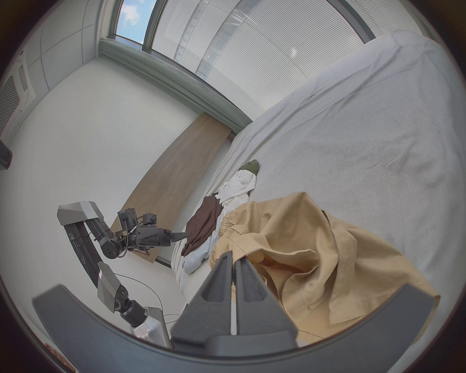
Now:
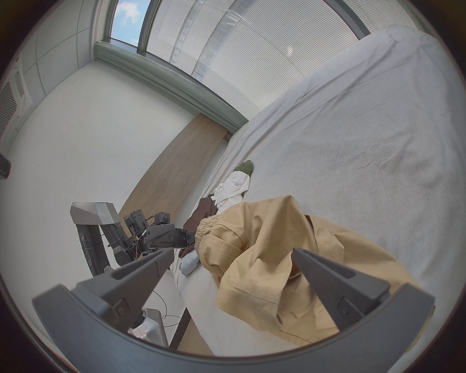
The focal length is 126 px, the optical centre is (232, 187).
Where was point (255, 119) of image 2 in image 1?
[260, 119]
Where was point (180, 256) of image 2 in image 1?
[182, 255]
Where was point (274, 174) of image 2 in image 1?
[282, 173]
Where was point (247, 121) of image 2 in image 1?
[251, 121]
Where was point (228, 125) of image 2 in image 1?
[232, 124]
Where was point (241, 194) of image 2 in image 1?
[247, 193]
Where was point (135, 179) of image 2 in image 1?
[138, 177]
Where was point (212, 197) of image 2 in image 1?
[216, 196]
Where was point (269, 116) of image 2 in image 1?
[274, 116]
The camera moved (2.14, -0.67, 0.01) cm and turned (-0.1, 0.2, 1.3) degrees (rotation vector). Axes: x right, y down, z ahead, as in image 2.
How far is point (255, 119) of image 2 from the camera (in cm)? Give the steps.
Same point in image 1: (260, 119)
Lens distortion: too large to triangulate
Estimated depth ≈ 100.2 cm
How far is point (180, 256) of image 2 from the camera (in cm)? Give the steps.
Same point in image 1: (182, 255)
Lens distortion: too large to triangulate
Estimated depth ≈ 52.1 cm
